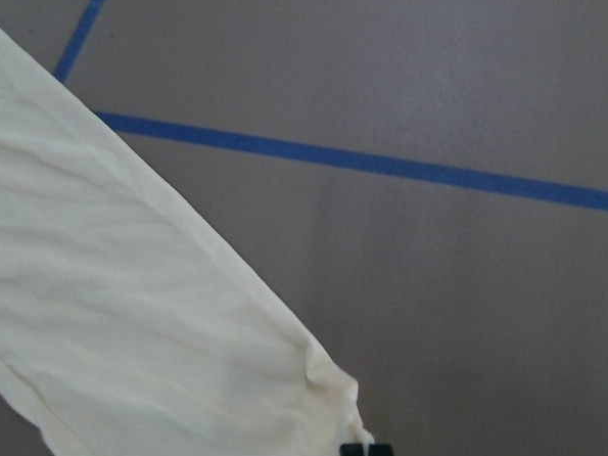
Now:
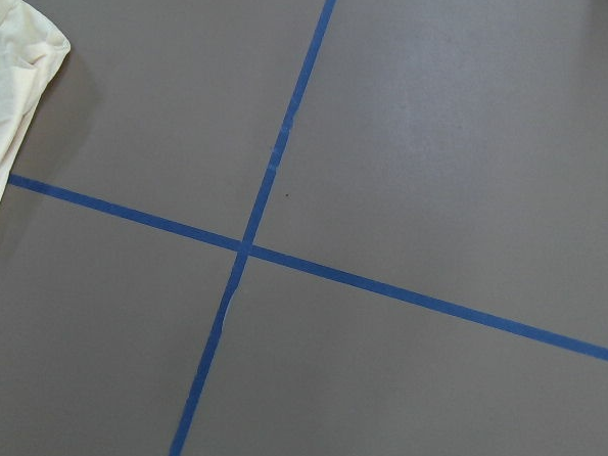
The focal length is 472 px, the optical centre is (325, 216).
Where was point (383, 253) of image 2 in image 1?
[254, 95]
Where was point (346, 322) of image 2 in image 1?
[192, 200]
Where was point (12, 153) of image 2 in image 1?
out of view
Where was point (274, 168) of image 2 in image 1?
[97, 6]
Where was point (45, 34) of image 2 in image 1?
out of view
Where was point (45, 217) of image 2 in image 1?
out of view
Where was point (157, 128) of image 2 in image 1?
out of view
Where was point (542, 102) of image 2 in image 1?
out of view
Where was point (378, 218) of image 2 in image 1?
[247, 50]
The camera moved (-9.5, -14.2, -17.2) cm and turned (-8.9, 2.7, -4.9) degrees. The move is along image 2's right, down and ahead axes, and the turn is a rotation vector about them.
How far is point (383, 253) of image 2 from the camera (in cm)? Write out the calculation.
Same point in image 1: (254, 95)
Lens distortion: small
Without the rotation = (254, 95) rotated by (8.9, -2.7, 4.9) degrees = (241, 5)
Disparity in y = 5 - 253 = -248 px
Pixels from centre = 5 - 216 = -211 px
Depth = (focal length · move down - pixels from centre · move ahead) / disparity = (472 · (-14.2) - (-211) · (-17.2)) / (-248) = (-6702.4 - 3629.2) / (-248) = -10331.6 / (-248) = 41.7 cm
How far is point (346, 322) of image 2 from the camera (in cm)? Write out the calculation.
Same point in image 1: (192, 200)
Lens distortion: small
Without the rotation = (192, 200) rotated by (8.9, -2.7, 4.9) degrees = (170, 112)
Disparity in y = 112 - 322 = -210 px
Pixels from centre = 112 - 216 = -104 px
Depth = (focal length · move down - pixels from centre · move ahead) / disparity = (472 · (-14.2) - (-104) · (-17.2)) / (-210) = (-6702.4 - 1788.8) / (-210) = -8491.2 / (-210) = 40.4 cm
